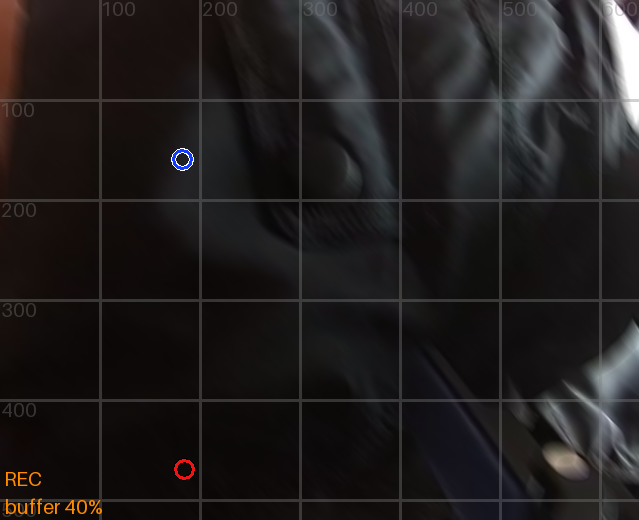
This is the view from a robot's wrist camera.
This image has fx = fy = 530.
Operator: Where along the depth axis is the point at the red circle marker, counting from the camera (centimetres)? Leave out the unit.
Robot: 10.2
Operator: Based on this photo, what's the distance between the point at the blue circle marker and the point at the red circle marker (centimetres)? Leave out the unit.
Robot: 6.8
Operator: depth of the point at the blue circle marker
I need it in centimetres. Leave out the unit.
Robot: 11.3
